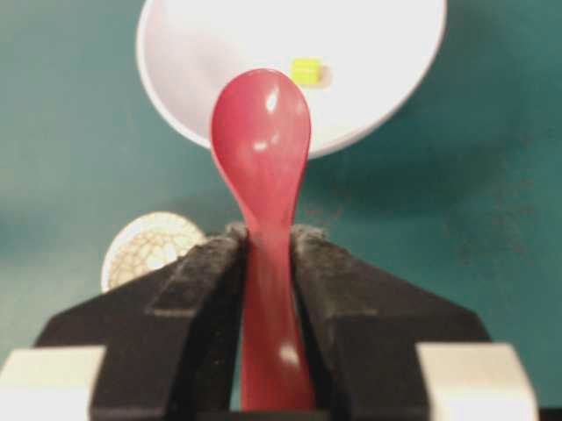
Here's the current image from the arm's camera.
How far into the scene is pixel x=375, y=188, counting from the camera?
From the look of it, pixel x=375, y=188 is 30.7 cm from the camera.
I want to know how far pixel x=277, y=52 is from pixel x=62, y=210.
Straight-line distance, pixel x=277, y=52 to pixel x=62, y=210: 15.8 cm.
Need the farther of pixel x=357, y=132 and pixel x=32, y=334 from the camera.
Checking pixel x=357, y=132 against pixel x=32, y=334, the farther from the camera turns out to be pixel x=32, y=334.
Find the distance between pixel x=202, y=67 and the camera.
Looking through the camera, pixel x=202, y=67 is about 32.0 cm away.
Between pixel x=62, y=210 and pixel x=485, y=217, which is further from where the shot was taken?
For pixel x=485, y=217 versus pixel x=62, y=210, the deeper object is pixel x=62, y=210.
